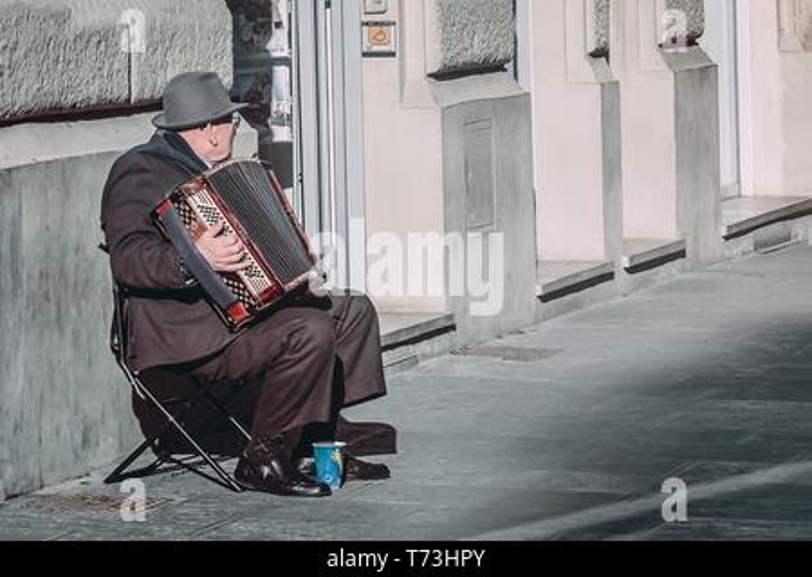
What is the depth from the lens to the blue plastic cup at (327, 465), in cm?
1592.8
